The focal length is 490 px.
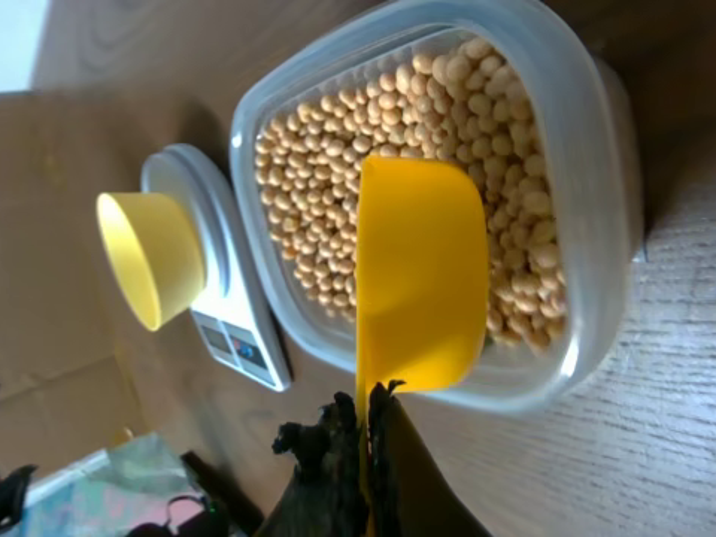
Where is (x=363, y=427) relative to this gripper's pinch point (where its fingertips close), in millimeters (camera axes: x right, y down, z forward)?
(3, -6, -9)

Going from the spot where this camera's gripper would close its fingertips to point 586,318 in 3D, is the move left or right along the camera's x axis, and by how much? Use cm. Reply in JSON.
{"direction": "right", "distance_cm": 5.4}

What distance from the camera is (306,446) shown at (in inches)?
3.03

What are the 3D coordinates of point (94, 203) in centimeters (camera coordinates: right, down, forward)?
(-45.3, -11.2, 82.1)

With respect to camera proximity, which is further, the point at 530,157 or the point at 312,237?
the point at 312,237

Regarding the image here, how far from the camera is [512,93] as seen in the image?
0.416 ft

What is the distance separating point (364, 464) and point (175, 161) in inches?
14.35

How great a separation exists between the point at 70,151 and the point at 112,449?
2.300 feet

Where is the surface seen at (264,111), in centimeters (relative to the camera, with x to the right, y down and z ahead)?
(-3.7, -6.3, 19.3)

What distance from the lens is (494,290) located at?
154mm

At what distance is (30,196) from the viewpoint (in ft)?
3.30

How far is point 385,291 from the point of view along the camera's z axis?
0.11 meters

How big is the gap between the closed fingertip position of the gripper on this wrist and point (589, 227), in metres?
0.07

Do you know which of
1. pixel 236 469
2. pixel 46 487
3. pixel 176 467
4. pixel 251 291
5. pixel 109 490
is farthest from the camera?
pixel 176 467

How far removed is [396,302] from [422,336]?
0.01m

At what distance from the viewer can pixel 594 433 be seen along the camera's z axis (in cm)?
20.5

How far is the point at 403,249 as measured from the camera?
0.11m

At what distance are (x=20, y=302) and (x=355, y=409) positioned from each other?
3.782 feet

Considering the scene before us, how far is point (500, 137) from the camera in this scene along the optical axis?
0.451 ft

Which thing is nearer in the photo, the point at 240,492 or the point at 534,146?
the point at 534,146

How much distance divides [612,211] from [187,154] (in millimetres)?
353

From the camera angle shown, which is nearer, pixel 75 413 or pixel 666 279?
pixel 666 279

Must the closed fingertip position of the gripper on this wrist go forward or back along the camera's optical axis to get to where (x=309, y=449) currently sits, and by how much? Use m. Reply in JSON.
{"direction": "back", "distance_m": 0.019}

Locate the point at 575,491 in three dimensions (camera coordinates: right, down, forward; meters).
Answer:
(0.100, 0.102, 0.223)

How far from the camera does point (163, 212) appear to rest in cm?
37.1

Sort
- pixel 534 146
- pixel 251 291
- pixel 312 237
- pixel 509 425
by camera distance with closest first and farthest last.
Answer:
pixel 534 146 → pixel 312 237 → pixel 509 425 → pixel 251 291

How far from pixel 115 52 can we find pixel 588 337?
0.55 m
